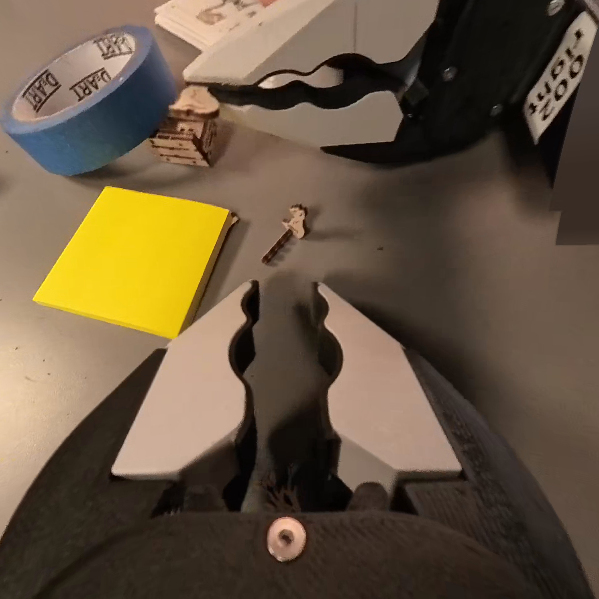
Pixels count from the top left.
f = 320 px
Distance of the open instruction booklet at (204, 17) from the lens?
a) 1.066 m
b) 0.533 m
c) 0.267 m
d) 0.133 m

c

Distance of the small wooden block assembly at (188, 137) from the lens?
a) 0.182 m
b) 0.298 m
c) 0.802 m
d) 0.489 m

a

Distance of the grey tabletop at (446, 349) from the lens?
a) 0.280 m
b) 0.163 m

b

Distance of the point at (580, 551) from the lens?
a) 0.127 m
b) 0.061 m

a

Distance of the point at (97, 581) from the lens?
a) 0.042 m
b) 0.075 m

a

Distance of the point at (417, 399) from the lens?
a) 0.079 m
b) 0.157 m
c) 0.313 m

a

What's the camera depth reading for the point at (139, 32)?
a) 1.099 m
b) 0.341 m
c) 0.612 m
d) 0.190 m

d

closer one? the point at (137, 71) / the point at (383, 349)
a) the point at (137, 71)
b) the point at (383, 349)

b

